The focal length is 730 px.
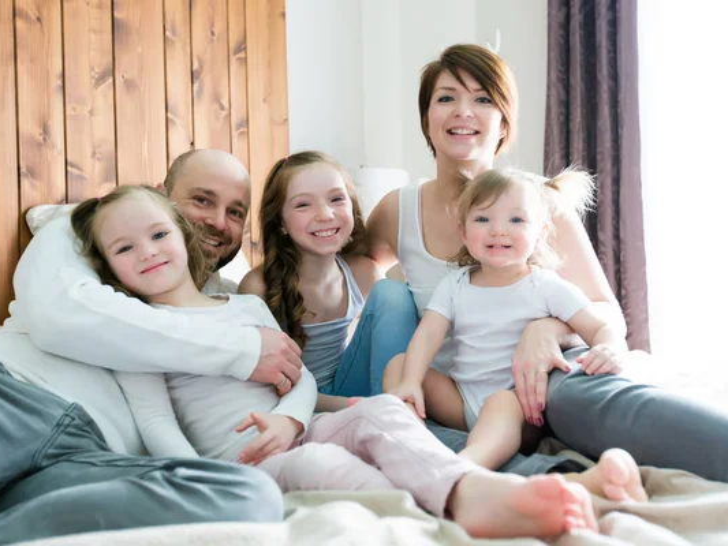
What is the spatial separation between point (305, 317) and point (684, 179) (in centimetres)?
216

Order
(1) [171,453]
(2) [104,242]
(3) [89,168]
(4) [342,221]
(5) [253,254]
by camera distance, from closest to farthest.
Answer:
1. (1) [171,453]
2. (2) [104,242]
3. (4) [342,221]
4. (3) [89,168]
5. (5) [253,254]

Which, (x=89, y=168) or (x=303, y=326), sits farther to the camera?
(x=89, y=168)

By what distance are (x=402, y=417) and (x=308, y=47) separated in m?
3.11

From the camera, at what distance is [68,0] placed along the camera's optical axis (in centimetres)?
259

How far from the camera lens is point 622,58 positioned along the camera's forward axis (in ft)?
10.9

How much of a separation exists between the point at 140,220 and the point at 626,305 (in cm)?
248

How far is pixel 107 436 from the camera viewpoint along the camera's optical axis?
3.87 ft

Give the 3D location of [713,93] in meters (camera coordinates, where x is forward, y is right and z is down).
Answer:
(3.12, 1.48, -0.76)

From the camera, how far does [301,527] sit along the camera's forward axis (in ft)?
2.57

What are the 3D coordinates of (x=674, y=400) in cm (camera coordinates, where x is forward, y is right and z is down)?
(105, 44, 18)

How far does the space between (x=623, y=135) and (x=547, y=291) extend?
6.94 ft

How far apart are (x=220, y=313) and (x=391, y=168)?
8.82ft

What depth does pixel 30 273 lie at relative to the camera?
132cm

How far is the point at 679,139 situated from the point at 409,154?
151 cm

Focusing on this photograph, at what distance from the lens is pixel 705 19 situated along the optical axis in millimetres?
3145

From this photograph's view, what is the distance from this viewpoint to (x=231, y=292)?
5.77ft

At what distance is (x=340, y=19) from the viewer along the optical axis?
403 centimetres

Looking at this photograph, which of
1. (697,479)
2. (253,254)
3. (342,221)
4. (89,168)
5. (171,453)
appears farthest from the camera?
(253,254)

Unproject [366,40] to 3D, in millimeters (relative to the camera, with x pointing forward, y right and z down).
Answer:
(4212, 15, -1340)

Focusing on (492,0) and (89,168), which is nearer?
(89,168)

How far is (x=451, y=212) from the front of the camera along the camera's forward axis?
1.84 metres

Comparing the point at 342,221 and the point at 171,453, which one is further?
the point at 342,221
